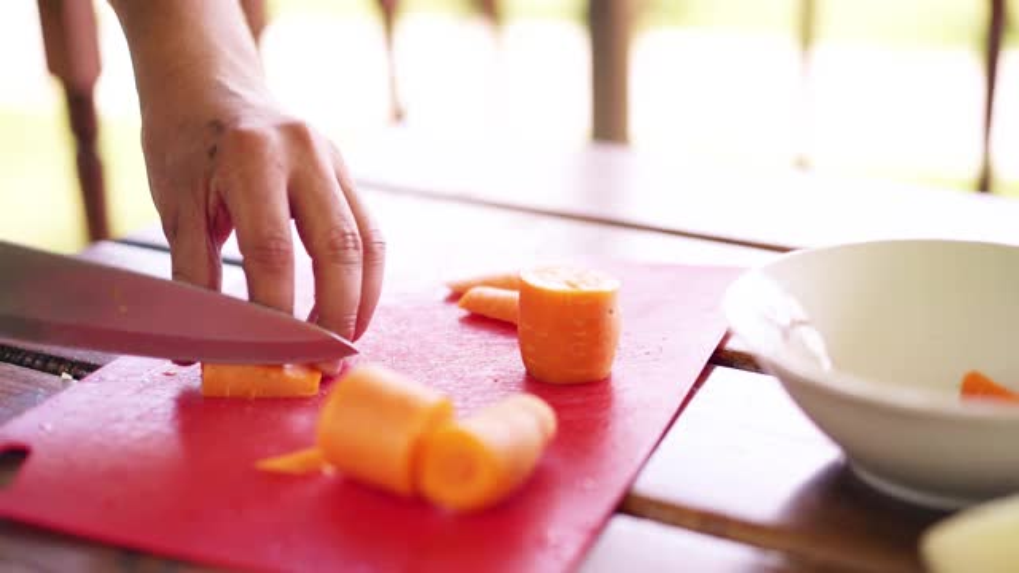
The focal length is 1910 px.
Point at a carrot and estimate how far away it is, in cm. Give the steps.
Location: (486, 454)
Opposite edges: (422, 494), (551, 409)
Span in the image = sqrt((551 - 422)^2 + (494 - 409)^2) = 154 px
Actual span: about 5.6 cm
Distance from the camera = focal length * actual span / span in the image = 1910 * 5.6 / 154 = 69.5 cm
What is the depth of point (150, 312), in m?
0.783
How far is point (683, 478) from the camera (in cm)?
72.6
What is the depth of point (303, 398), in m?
0.784
